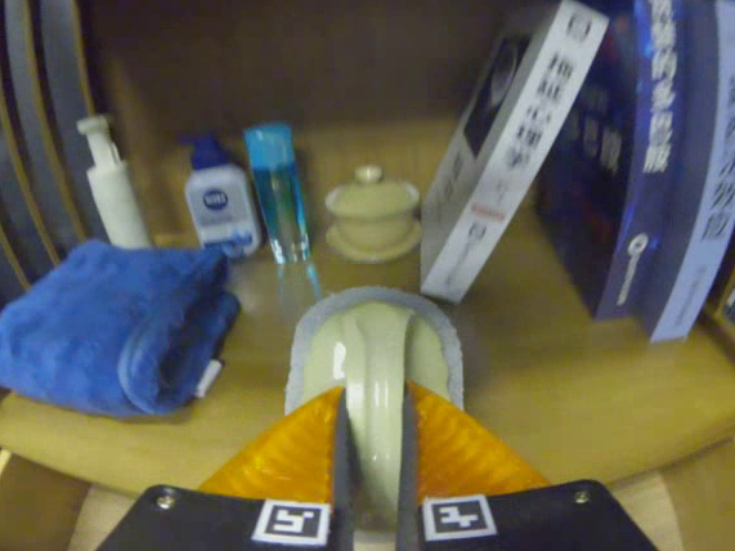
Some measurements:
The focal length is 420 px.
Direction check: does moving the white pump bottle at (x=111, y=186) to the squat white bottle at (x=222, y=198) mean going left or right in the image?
right
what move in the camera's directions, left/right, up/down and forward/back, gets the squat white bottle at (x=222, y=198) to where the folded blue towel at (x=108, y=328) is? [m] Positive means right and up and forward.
-0.017, -0.101, -0.164
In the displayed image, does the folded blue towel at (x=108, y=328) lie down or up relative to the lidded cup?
down
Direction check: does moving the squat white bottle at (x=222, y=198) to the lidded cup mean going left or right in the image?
right
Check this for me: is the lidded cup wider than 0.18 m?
No
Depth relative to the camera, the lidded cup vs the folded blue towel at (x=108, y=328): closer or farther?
farther
